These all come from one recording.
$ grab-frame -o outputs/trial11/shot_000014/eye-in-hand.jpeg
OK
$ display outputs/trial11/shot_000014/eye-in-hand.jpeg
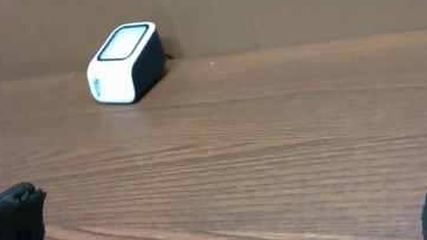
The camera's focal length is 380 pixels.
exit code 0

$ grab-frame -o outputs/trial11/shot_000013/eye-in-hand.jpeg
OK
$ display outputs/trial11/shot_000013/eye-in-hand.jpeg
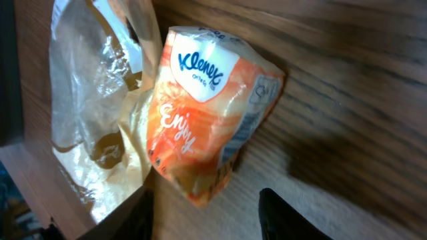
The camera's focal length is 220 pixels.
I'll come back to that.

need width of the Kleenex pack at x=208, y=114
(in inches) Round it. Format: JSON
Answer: {"answer_in": 2}
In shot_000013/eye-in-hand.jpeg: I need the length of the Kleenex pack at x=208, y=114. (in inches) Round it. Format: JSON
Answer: {"answer_in": 3}
